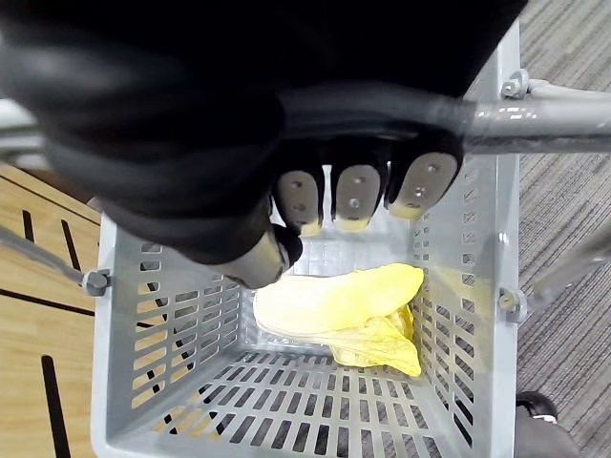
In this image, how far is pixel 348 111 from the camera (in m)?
0.063

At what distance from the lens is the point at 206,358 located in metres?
0.309

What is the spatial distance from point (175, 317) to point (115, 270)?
0.259 ft

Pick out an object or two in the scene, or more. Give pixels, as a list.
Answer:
- basket [144, 316]

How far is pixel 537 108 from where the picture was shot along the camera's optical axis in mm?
67

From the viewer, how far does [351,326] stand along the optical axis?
31.9 centimetres

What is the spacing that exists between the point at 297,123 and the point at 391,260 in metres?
0.329

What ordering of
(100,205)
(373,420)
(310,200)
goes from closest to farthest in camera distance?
(100,205) < (310,200) < (373,420)

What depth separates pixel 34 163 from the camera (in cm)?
7.7

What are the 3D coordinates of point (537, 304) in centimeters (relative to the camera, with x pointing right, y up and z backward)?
(11.6, -3.1, -13.9)

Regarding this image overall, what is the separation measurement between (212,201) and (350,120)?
0.118 feet

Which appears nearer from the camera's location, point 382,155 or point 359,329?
point 382,155

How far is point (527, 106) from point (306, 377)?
11.83 inches

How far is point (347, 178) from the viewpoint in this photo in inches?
3.25

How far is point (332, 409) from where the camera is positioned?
25.9cm

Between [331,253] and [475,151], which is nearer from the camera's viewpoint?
[475,151]

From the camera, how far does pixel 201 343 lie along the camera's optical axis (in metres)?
0.304

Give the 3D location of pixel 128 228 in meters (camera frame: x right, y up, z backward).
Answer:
(-0.040, 0.003, -0.067)
